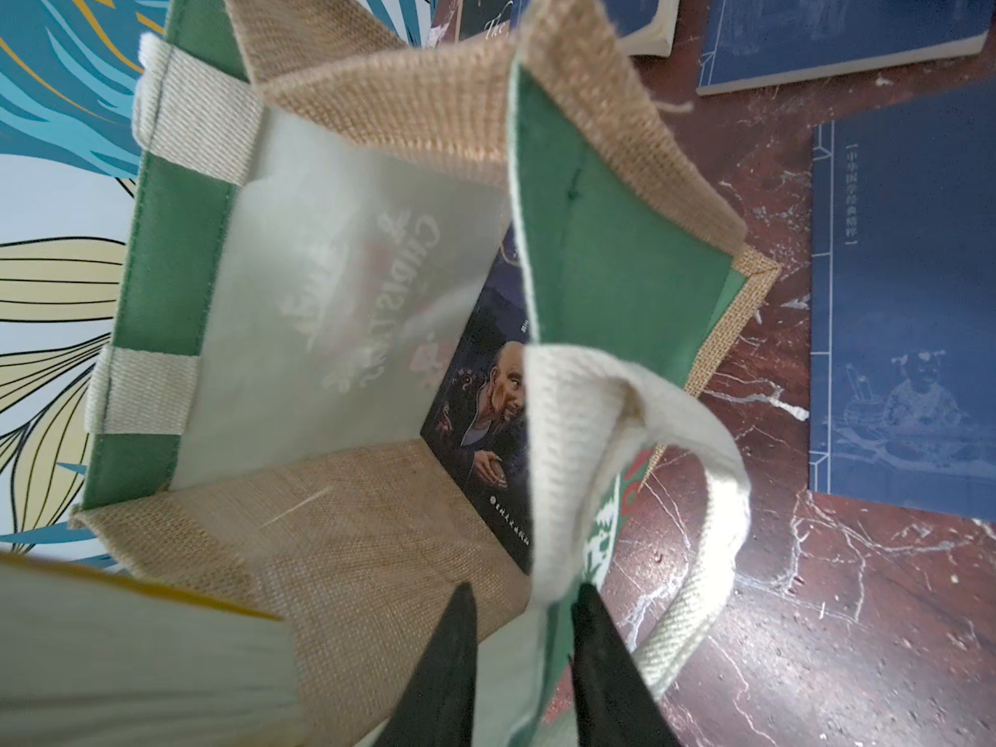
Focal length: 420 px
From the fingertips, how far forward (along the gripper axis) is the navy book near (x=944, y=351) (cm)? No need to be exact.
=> It's 12 centimeters.
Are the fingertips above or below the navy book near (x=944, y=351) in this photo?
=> In the photo, the fingertips are below the navy book near (x=944, y=351).
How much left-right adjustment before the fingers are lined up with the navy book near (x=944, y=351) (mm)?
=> 194 millimeters to the right, approximately.
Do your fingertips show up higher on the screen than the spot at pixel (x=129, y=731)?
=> Yes.
